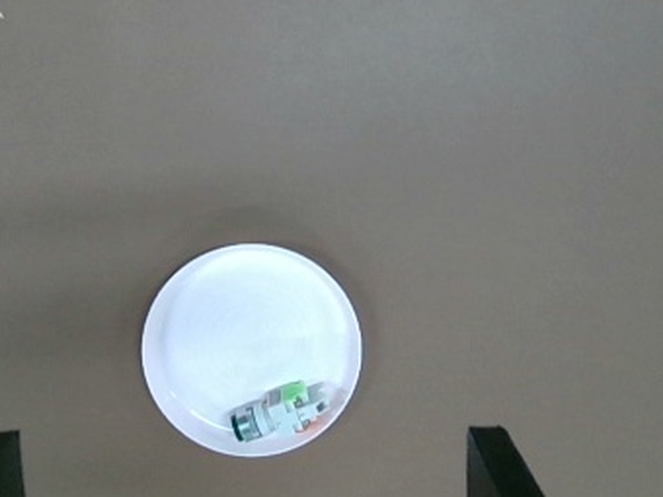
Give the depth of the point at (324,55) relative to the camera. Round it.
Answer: 0.61 m
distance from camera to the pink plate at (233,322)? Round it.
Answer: 0.65 m
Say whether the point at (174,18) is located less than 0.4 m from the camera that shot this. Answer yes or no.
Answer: no
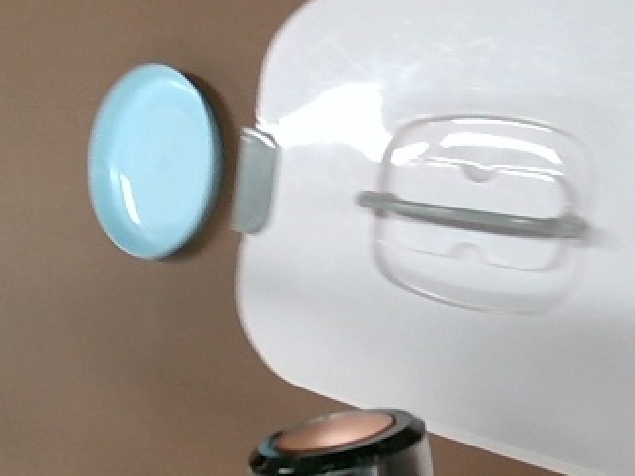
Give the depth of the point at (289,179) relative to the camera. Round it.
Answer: 0.47 m
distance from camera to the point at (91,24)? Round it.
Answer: 0.86 m
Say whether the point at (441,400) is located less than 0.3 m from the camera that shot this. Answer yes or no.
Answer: no
